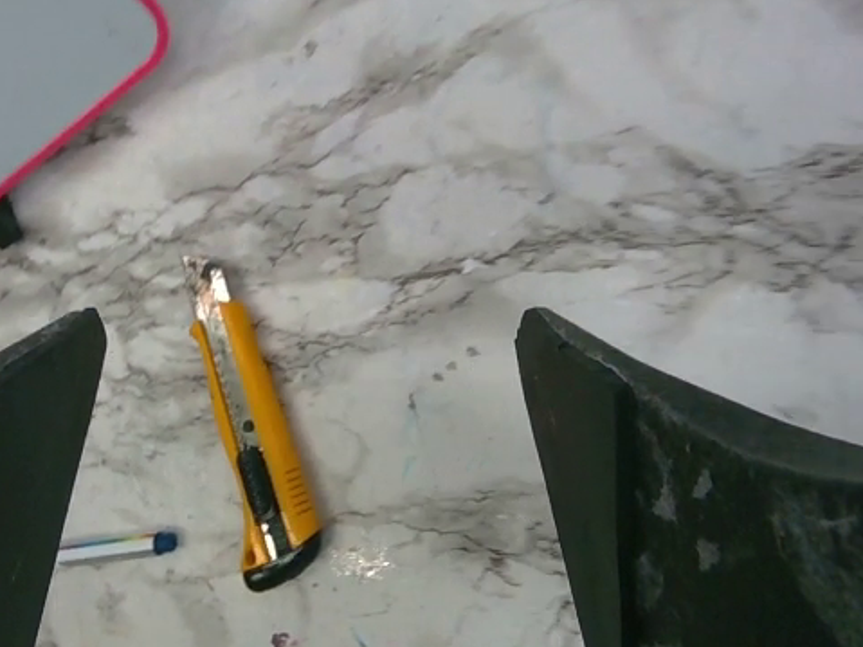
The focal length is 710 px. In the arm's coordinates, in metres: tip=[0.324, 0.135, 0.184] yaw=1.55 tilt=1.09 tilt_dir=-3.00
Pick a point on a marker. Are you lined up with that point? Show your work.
Marker: pixel (107, 546)
Going straight down, the gripper lands at: (439, 354)
Offset right in the image ≈ -0.164 m
Offset up in the image ≈ -0.089 m
Image right, in the arm's axes = (cos(yaw), sin(yaw)) = (cos(1.55), sin(1.55)) = (0.021, 1.000)
Image up, in the arm's axes = (-sin(yaw), cos(yaw)) = (-1.000, 0.021)
Move = offset right × image right + offset up × image up = -0.164 × (0.021, 1.000) + (-0.089) × (-1.000, 0.021) = (0.086, -0.166) m
New position = tip + move = (0.324, 0.135) + (0.086, -0.166) = (0.410, -0.031) m
Distance to move = √(0.086² + (-0.166)²) = 0.187 m
Lined up (within 0.02 m)? 0.187 ≥ 0.02, so no
